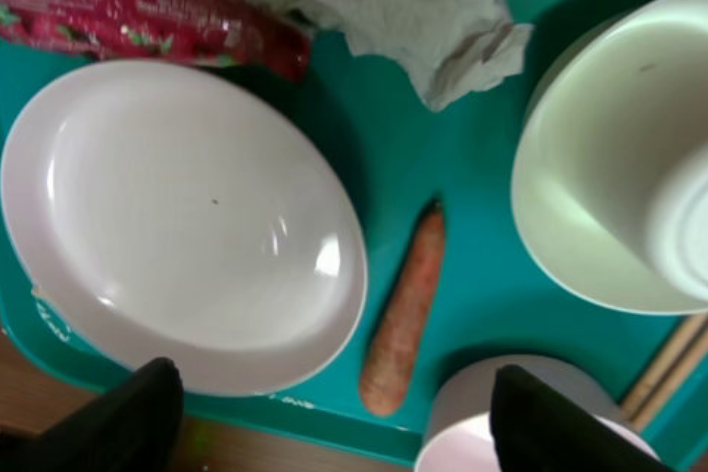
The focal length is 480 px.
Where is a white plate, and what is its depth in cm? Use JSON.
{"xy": [181, 218], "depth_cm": 24.6}
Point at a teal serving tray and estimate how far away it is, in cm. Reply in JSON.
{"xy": [406, 153], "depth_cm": 21.7}
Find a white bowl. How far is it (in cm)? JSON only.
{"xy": [457, 455], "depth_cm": 28.6}
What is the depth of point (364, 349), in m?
0.279
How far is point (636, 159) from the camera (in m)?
0.132
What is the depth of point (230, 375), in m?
0.280
